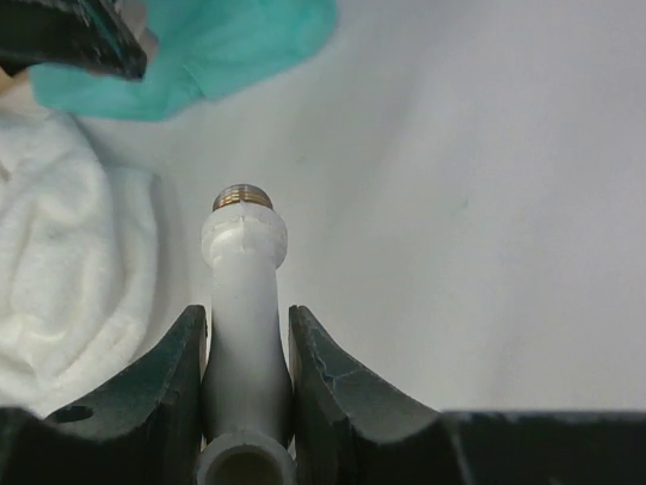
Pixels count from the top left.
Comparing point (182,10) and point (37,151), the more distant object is point (182,10).
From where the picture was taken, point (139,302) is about 37.9 centimeters away.
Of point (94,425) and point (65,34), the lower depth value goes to point (94,425).
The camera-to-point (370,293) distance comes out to 40.7 centimeters.
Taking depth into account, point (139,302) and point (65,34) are 22.1 centimeters apart.
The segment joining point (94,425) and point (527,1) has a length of 51.4 centimeters.
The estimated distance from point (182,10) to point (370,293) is 33.1 centimeters.
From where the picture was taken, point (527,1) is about 47.5 centimeters away.
